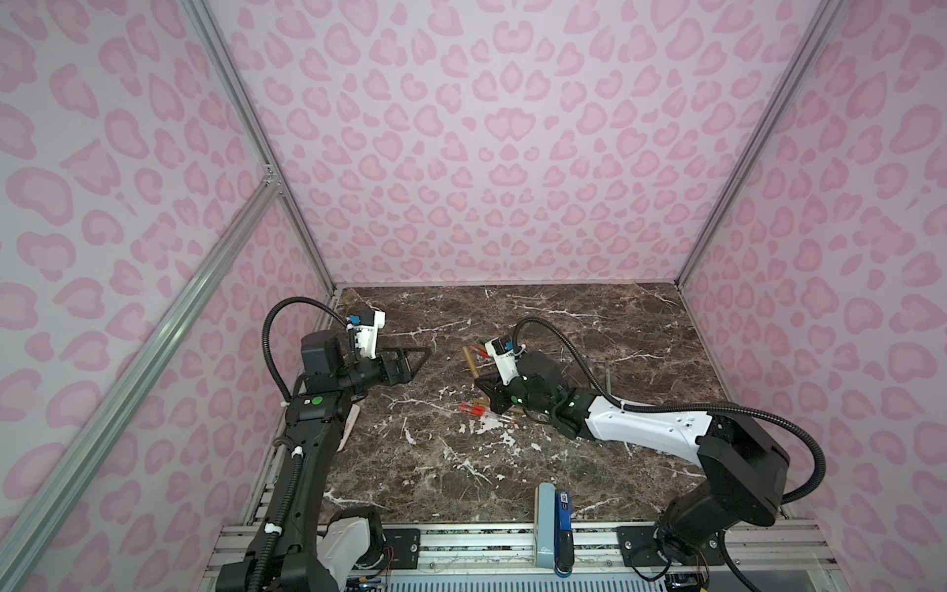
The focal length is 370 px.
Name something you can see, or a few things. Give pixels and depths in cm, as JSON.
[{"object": "aluminium diagonal frame bar", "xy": [116, 402], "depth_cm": 53.4}]
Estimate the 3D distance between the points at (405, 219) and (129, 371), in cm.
70.4
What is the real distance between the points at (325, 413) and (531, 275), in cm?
85.4
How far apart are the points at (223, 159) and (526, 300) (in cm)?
84.9
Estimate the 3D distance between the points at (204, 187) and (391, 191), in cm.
41.8
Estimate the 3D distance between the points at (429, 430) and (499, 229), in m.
0.61
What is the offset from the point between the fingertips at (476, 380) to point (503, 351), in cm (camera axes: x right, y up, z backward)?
5.4, 7.5, 10.5
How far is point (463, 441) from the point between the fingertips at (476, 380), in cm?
18.4
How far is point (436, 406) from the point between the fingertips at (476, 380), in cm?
19.9
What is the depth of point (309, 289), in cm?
116.8
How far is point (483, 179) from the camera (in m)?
1.00
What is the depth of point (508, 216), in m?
1.08
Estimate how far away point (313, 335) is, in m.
0.62
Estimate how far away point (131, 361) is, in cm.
58.1
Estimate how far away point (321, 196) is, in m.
1.02
